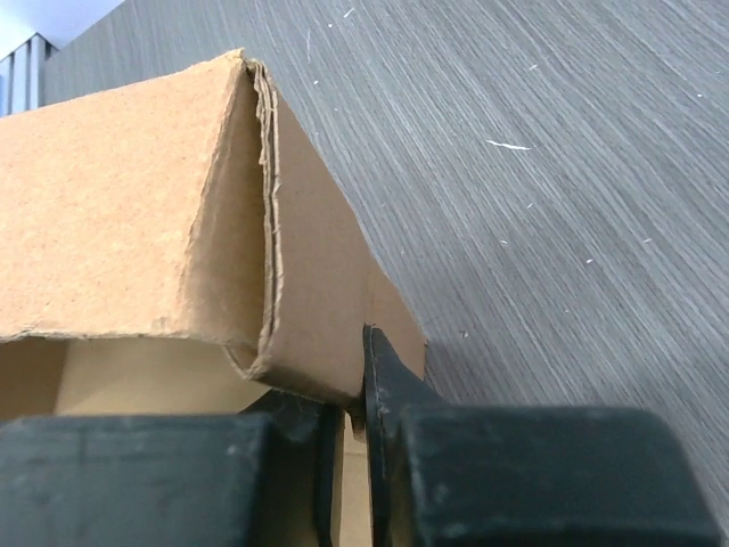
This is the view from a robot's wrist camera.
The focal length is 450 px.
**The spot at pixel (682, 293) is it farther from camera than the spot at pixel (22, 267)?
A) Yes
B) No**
A)

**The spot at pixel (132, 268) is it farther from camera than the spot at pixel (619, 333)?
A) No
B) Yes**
A)

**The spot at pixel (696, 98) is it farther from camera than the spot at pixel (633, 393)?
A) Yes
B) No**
A)

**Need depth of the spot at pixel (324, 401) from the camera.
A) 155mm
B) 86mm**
B)

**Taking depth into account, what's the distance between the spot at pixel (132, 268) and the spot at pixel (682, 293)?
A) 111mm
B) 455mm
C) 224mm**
C)

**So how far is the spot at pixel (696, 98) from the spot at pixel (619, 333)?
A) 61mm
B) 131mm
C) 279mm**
B)

